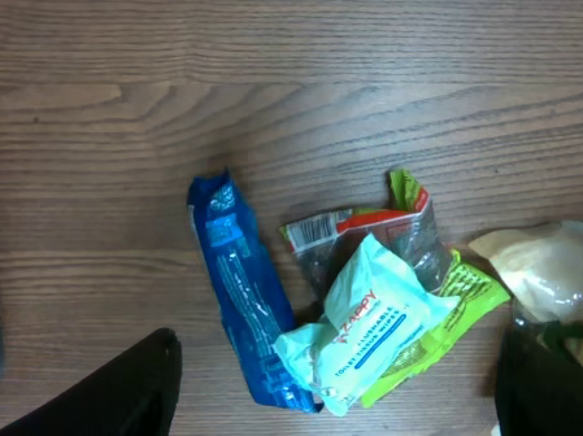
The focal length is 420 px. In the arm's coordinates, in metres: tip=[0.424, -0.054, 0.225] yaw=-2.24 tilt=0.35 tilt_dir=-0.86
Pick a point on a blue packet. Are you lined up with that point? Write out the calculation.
Blue packet: at (257, 313)
Where the gripper would land: (310, 217)
Error right in the picture ≈ -0.038 m
Error up in the picture ≈ -0.065 m
Picture right, in the arm's axes = (cos(yaw), sin(yaw)) = (cos(-2.24), sin(-2.24)) = (-0.620, -0.784)
Picture up, in the arm's axes = (-sin(yaw), cos(yaw)) = (0.784, -0.620)
Move = error right * picture right + error up * picture up = -0.038 * (-0.620, -0.784) + (-0.065) * (0.784, -0.620) = (-0.027, 0.070) m
New position = tip + move = (0.424, -0.054) + (-0.027, 0.070) = (0.397, 0.016) m
Length of the move = sqrt((-0.027)^2 + 0.070^2) = 0.075 m
Lined up (within 0.02 m)? 0.075 >= 0.02, so no
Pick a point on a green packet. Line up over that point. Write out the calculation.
Green packet: at (468, 284)
Where the gripper would land: (310, 217)
Error right in the picture ≈ 0.123 m
Error up in the picture ≈ -0.053 m
Picture right, in the arm's axes = (cos(yaw), sin(yaw)) = (cos(-2.24), sin(-2.24)) = (-0.620, -0.784)
Picture up, in the arm's axes = (-sin(yaw), cos(yaw)) = (0.784, -0.620)
Move = error right * picture right + error up * picture up = 0.123 * (-0.620, -0.784) + (-0.053) * (0.784, -0.620) = (-0.118, -0.064) m
New position = tip + move = (0.424, -0.054) + (-0.118, -0.064) = (0.306, -0.118) m
Length of the move = sqrt((-0.118)^2 + (-0.064)^2) = 0.134 m
Lined up to begin with (within 0.02 m)? 0.134 >= 0.02, so no
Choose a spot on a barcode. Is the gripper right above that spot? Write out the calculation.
Barcode: at (312, 230)
Where the gripper would land: (310, 217)
Error right in the picture ≈ 0.000 m
Error up in the picture ≈ -0.009 m
Picture right, in the arm's axes = (cos(yaw), sin(yaw)) = (cos(-2.24), sin(-2.24)) = (-0.620, -0.784)
Picture up, in the arm's axes = (-sin(yaw), cos(yaw)) = (0.784, -0.620)
Move = error right * picture right + error up * picture up = 0.000 * (-0.620, -0.784) + (-0.009) * (0.784, -0.620) = (-0.007, 0.006) m
New position = tip + move = (0.424, -0.054) + (-0.007, 0.006) = (0.417, -0.048) m
Length of the move = sqrt((-0.007)^2 + 0.006^2) = 0.009 m
Lined up (within 0.02 m)? 0.009 < 0.02, so yes
